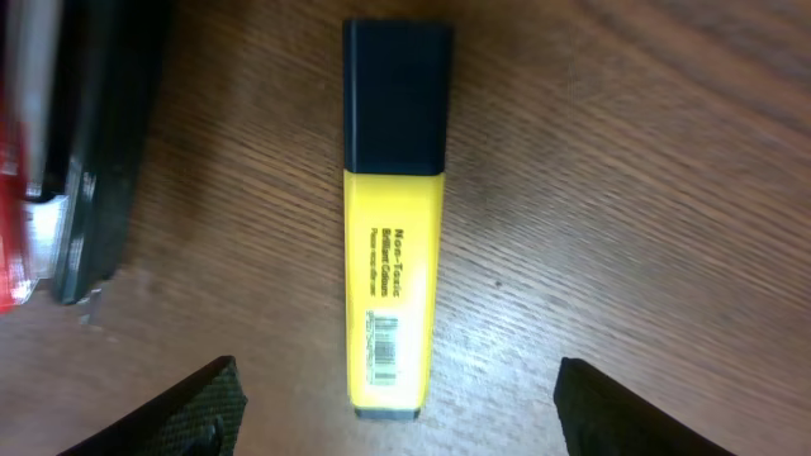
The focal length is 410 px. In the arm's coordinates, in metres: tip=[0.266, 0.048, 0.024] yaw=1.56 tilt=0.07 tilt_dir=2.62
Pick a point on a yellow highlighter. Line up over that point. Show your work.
Yellow highlighter: at (395, 50)
Spot straight below the gripper: (399, 326)
Gap right in the picture ~ -0.001 m
Gap up in the picture ~ 0.070 m
Picture right, in the arm's axes = (cos(yaw), sin(yaw)) = (cos(1.56), sin(1.56)) = (0.011, 1.000)
Picture up, in the arm's axes = (-sin(yaw), cos(yaw)) = (-1.000, 0.011)
Move = gap right * picture right + gap up * picture up = -0.001 * (0.011, 1.000) + 0.070 * (-1.000, 0.011) = (-0.070, 0.000) m
Target = tip + move = (0.266, 0.048) + (-0.070, 0.000) = (0.196, 0.048) m
Length of the move = sqrt((-0.070)**2 + 0.000**2) = 0.070 m
Already lined up (within 0.02 m)? 0.070 >= 0.02, so no
